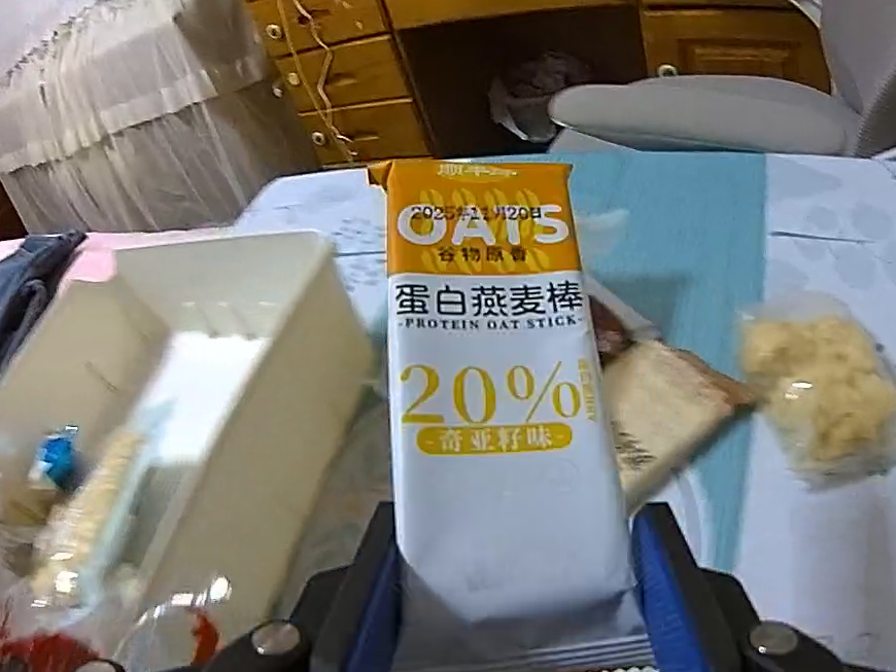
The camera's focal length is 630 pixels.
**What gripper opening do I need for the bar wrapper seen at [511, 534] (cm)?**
My estimate is 4.1 cm.

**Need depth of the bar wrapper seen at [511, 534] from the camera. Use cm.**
Close to 10.9 cm.

